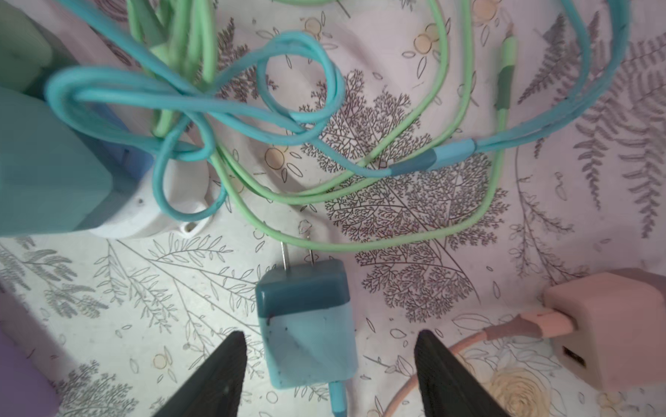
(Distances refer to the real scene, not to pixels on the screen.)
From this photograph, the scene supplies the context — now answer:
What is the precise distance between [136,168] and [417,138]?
132 mm

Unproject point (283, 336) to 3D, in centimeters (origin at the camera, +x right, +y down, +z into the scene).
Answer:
(-2.2, 5.1, 10.8)

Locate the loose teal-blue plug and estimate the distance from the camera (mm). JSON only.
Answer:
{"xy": [308, 323], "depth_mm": 108}

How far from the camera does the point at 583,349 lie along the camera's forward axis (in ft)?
0.39

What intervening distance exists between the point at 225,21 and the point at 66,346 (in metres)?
0.18

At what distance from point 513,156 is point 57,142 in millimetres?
192

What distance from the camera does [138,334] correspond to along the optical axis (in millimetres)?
134

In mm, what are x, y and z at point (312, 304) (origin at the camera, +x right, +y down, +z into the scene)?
(-9, 38, 108)

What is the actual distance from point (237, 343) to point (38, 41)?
117mm

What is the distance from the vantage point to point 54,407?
0.425 feet

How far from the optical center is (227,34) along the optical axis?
130 mm

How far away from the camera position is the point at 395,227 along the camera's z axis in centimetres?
13.5

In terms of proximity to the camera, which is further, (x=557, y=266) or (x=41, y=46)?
(x=557, y=266)

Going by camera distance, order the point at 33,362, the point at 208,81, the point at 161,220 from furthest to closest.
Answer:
the point at 33,362
the point at 161,220
the point at 208,81

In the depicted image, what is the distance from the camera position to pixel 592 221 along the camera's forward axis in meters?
0.14

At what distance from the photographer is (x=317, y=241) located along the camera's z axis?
0.14 m

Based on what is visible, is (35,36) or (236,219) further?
(236,219)

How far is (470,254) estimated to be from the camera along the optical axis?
13.7 cm
